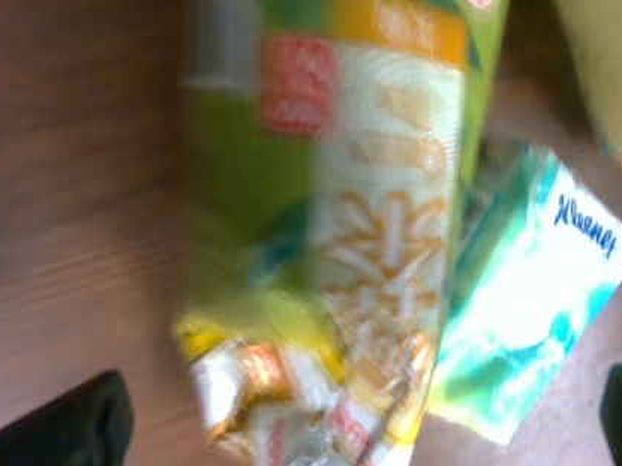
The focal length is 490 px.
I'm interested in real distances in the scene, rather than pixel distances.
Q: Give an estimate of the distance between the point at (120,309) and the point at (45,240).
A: 2.3 cm.
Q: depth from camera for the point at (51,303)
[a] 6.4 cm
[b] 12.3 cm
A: [b] 12.3 cm
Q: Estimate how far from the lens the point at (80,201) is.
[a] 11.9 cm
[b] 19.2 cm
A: [a] 11.9 cm
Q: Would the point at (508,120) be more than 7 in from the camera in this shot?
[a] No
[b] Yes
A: [a] No
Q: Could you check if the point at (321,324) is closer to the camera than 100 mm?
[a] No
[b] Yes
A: [b] Yes
